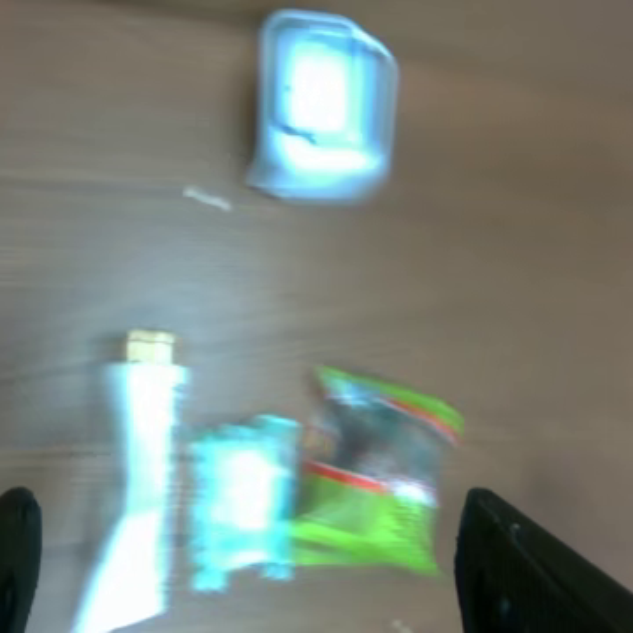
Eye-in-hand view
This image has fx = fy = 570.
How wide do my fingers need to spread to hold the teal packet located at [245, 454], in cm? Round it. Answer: Close to 8 centimetres.
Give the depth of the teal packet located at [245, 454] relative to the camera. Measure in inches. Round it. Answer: 17 inches, roughly.
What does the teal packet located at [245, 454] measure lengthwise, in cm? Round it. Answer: My estimate is 11 centimetres.
